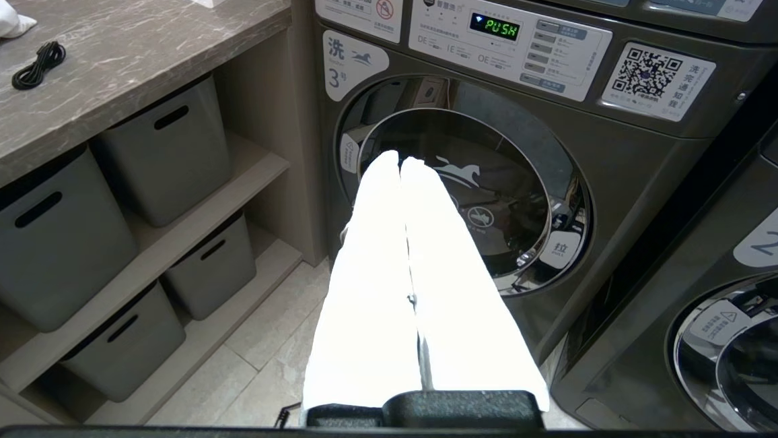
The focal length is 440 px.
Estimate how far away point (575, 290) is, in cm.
87.2
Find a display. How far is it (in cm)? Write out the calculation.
Location: (485, 24)
Opposite edges: (471, 20), (517, 33)
Span in pixels = sqrt((517 - 471)^2 + (33 - 20)^2) = 48 px
Real span: about 6.8 cm
Depth = focal length * real span / span in pixels = 440 * 6.8 / 48 = 62.3 cm
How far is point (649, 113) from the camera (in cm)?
58.6
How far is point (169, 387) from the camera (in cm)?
115.4
